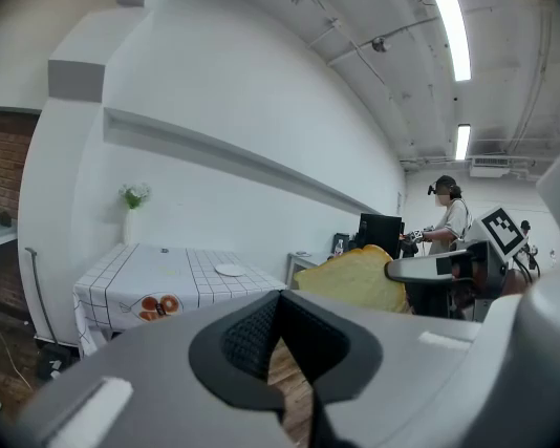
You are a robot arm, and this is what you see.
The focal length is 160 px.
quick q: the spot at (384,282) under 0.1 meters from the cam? nope
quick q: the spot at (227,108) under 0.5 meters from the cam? nope
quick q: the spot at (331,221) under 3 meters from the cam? yep
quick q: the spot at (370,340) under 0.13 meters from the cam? yep
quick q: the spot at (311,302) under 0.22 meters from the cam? yep
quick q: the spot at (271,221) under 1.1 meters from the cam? nope
